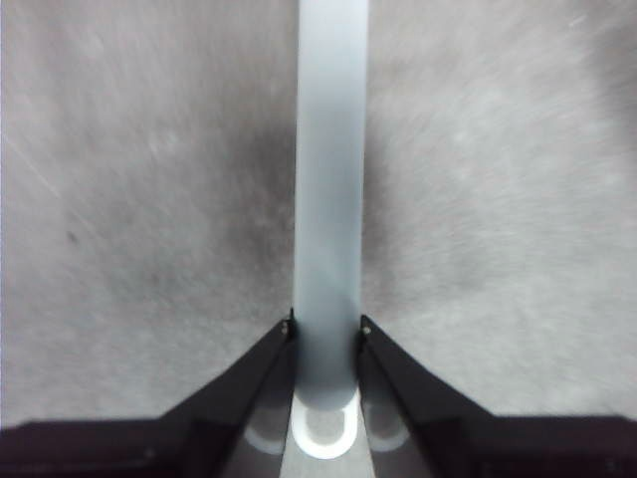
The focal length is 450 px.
Between the cup brush seen at [328, 199] and the point at [76, 182], which is nearer the lens?

cup brush seen at [328, 199]

Between the point at [215, 205] and the point at [565, 55], which is nearer the lens?

point at [215, 205]

Between the point at [140, 54] and the point at [255, 440], which is nearer the lens?

point at [255, 440]

Between the point at [149, 266] and the point at [307, 389], which is nearer the lens?

point at [307, 389]

